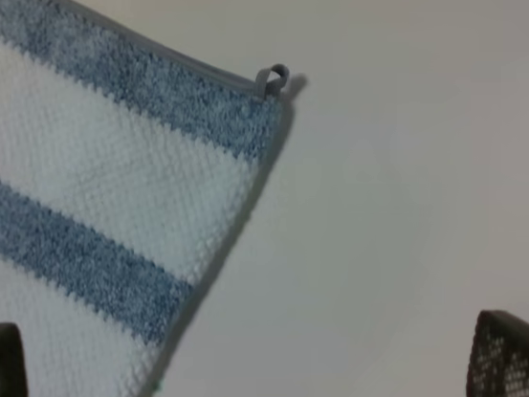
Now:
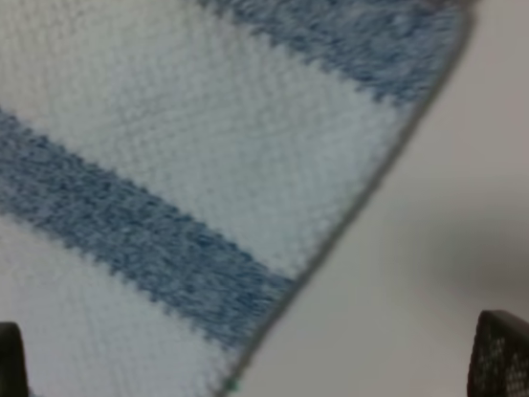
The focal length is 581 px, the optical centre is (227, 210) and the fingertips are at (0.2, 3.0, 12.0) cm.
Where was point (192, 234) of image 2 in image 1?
[124, 258]
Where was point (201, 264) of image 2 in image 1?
[129, 279]
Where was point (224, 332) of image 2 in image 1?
[145, 328]
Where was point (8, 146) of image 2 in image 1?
[2, 206]
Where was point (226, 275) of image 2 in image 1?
[146, 285]
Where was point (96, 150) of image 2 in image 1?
[60, 203]
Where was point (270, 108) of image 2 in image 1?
[171, 166]
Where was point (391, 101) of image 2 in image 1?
[244, 157]
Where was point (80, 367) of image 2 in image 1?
[40, 375]
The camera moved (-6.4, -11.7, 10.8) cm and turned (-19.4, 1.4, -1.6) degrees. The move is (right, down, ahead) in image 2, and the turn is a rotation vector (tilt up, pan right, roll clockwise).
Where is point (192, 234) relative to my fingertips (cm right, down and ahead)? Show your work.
Match in image 1: (124, 258)
Lens distortion: small
Corrected for the turn = (124, 258) rotated by (19.4, -1.4, 1.6) degrees = (107, 54)
Shift in y = 54 - 234 = -180 px
Pixels from centre = 54 - 210 = -156 px
Depth = (focal length * move down - pixels from centre * move ahead) / shift = (581 * (-11.7) - (-156) * 10.8) / (-180) = (-6797.7 - (-1684.8)) / (-180) = -5112.9 / (-180) = 28.4 cm
Right of the camera = (x - centre x) * depth / focal length = (192 - 227) * 28.4 / 581 = -1.7 cm
Down from the camera = (y - centre y) * depth / focal length = (234 - 210) * 28.4 / 581 = 1.2 cm
Offset = (right, down, depth) - fingertips = (-1.7, 1.2, 28.4) - (0.2, 3.0, 12.0) = (-1.9, -1.8, 16.4) cm
Between the fingers? no
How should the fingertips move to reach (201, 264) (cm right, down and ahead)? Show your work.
Match in image 1: (129, 279)
Lens distortion: small
Corrected for the turn = (129, 279) rotated by (19.4, -1.4, 1.6) degrees = (113, 77)
Shift in y = 77 - 264 = -187 px
Pixels from centre = 77 - 210 = -133 px
Depth = (focal length * move down - pixels from centre * move ahead) / shift = (581 * (-11.7) - (-133) * 10.8) / (-187) = (-6797.7 - (-1436.4)) / (-187) = -5361.3 / (-187) = 28.7 cm
Right of the camera = (x - centre x) * depth / focal length = (201 - 227) * 28.7 / 581 = -1.3 cm
Down from the camera = (y - centre y) * depth / focal length = (264 - 210) * 28.7 / 581 = 2.7 cm
Offset = (right, down, depth) - fingertips = (-1.3, 2.7, 28.7) - (0.2, 3.0, 12.0) = (-1.5, -0.3, 16.7) cm
Between the fingers? no
